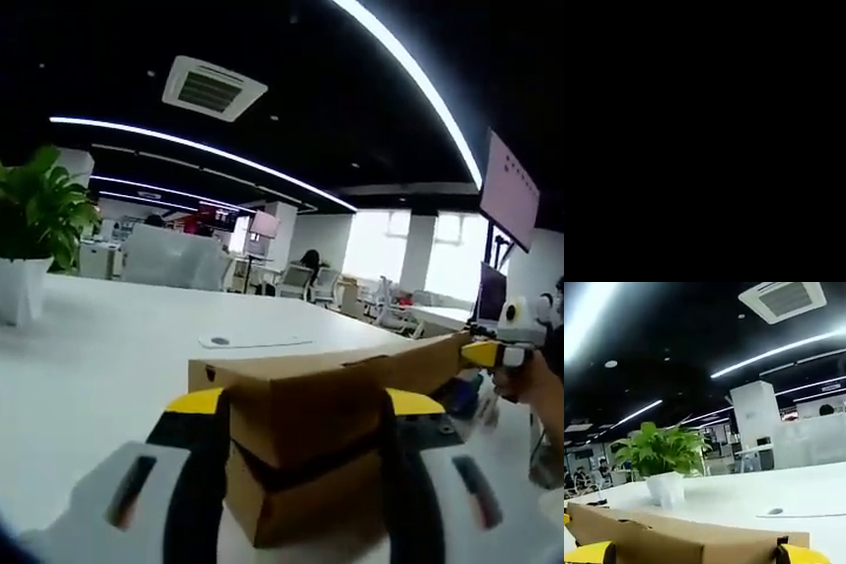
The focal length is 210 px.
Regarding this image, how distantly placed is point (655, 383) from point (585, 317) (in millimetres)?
2497

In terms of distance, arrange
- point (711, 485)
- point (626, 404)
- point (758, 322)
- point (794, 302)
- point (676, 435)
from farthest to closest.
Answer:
point (626, 404) → point (758, 322) → point (794, 302) → point (711, 485) → point (676, 435)

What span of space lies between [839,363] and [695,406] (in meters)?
4.327

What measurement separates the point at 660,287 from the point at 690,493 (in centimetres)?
209.6

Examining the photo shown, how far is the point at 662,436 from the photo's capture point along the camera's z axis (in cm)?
76.0

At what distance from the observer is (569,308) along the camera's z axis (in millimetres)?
1657

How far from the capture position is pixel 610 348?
2.719m

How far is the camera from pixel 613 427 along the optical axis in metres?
5.388

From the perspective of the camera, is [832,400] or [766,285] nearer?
[766,285]

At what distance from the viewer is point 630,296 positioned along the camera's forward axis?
6.158 ft

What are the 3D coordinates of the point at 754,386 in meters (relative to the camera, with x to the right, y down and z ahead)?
(1.333, -1.012, 5.414)

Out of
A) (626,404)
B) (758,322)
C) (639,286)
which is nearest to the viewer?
(639,286)

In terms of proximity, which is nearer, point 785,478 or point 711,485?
point 785,478

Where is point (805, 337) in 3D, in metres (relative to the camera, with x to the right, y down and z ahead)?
(1.860, -1.644, 3.321)

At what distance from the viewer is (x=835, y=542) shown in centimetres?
24.9

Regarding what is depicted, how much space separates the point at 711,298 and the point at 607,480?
486.8 cm

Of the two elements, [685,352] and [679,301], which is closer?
[679,301]

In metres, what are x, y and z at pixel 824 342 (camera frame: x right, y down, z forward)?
(2.618, -1.850, 3.766)

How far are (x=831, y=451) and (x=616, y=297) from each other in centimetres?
238.0

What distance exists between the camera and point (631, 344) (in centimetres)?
280.0

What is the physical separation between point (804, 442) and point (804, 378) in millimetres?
5162

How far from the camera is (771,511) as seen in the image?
1.566 ft

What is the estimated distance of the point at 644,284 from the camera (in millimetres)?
1766
